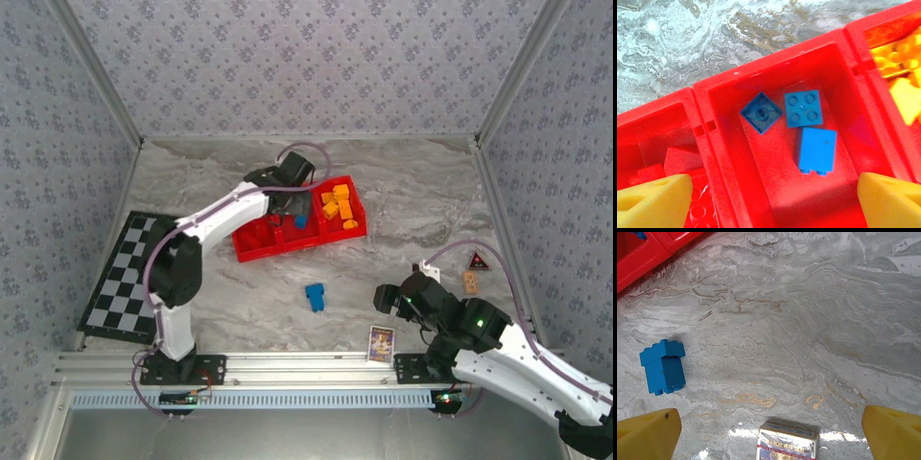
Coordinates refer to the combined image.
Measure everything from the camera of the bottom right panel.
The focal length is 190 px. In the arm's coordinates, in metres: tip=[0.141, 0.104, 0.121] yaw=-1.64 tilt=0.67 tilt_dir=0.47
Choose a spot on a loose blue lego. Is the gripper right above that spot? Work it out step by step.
Loose blue lego: at (663, 367)
Going straight down, the gripper lands at: (811, 391)
Gap right in the image: about -0.177 m
Gap up in the image: about 0.028 m
Image right, in the arm's axes = (cos(yaw), sin(yaw)) = (cos(-1.64), sin(-1.64)) = (-0.069, -0.998)
Image up, in the arm's axes = (-sin(yaw), cos(yaw)) = (0.998, -0.069)
Move = gap right * image right + gap up * image up = -0.177 * (-0.069, -0.998) + 0.028 * (0.998, -0.069) = (0.040, 0.175) m
New position = tip + move = (0.141, 0.104) + (0.040, 0.175) = (0.181, 0.279) m
Distance to move = sqrt(0.040^2 + 0.175^2) = 0.180 m
Lined up (within 0.02 m)? 0.180 >= 0.02, so no
